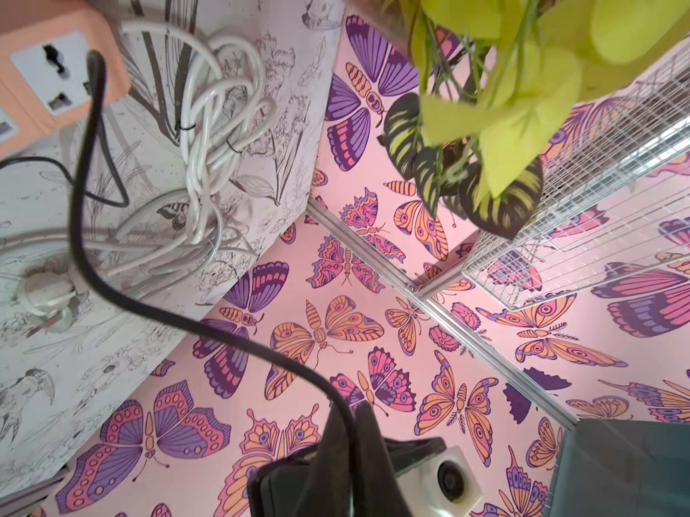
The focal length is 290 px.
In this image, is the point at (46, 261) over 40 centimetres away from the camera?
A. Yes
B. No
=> B
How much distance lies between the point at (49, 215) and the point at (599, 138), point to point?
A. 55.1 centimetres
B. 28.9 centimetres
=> A
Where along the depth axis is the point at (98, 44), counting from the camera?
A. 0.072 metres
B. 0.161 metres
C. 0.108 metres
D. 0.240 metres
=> B
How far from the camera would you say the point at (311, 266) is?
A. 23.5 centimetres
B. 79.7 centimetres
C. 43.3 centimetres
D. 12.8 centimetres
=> B
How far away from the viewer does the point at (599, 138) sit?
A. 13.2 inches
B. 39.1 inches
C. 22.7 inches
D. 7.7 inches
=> A
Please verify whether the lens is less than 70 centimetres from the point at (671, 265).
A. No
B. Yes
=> B
